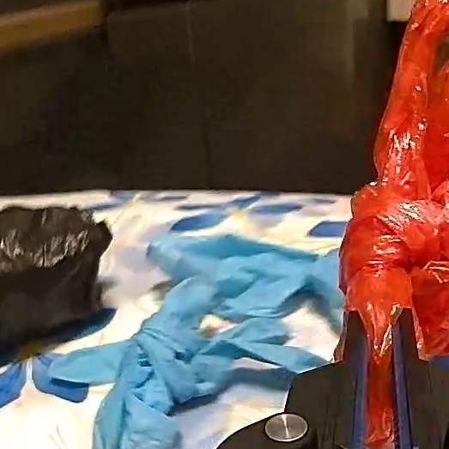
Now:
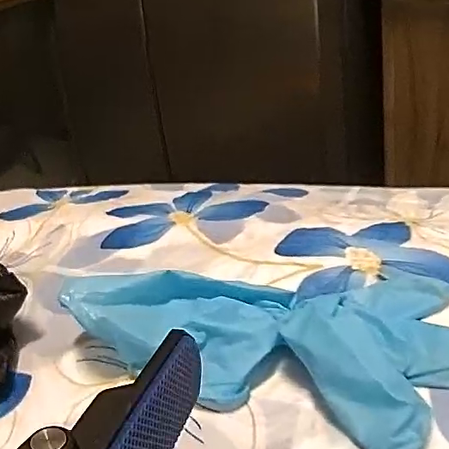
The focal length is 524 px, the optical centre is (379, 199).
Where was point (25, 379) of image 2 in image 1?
[110, 310]
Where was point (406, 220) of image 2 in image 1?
hidden
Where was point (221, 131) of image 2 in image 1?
[262, 161]
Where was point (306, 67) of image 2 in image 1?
[340, 105]
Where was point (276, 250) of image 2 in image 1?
[307, 233]
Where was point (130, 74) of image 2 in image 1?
[180, 107]
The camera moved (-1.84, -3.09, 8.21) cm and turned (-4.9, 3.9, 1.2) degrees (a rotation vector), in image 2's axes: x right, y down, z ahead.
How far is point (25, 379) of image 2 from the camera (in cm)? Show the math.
Match in image 1: (110, 310)
Lens distortion: too large to triangulate
Estimated depth ≈ 17.4 cm
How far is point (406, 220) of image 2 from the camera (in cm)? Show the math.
Match in image 1: hidden, so can't triangulate
Estimated depth ≈ 30.8 cm
